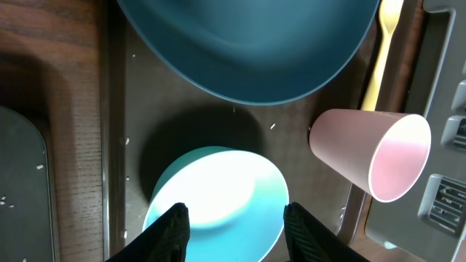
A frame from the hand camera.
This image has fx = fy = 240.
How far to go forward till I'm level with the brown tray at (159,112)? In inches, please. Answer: around 4 in
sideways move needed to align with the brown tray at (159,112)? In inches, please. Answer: left: 2 in
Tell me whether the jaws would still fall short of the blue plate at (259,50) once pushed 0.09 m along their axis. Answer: yes
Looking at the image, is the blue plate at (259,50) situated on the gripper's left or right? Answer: right
